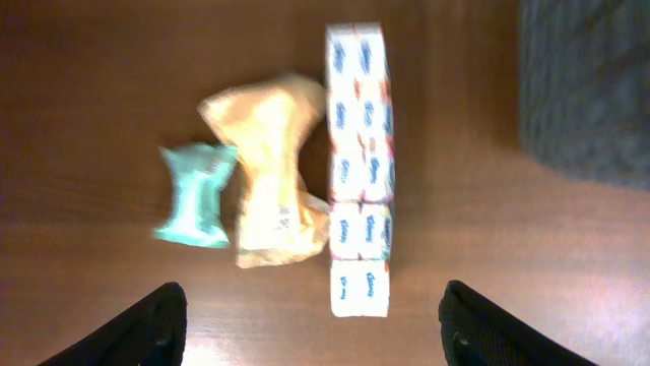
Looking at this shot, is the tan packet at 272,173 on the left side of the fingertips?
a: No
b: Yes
b
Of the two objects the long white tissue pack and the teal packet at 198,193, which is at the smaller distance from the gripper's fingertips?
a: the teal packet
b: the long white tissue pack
b
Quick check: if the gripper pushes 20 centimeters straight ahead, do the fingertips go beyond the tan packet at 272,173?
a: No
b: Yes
a
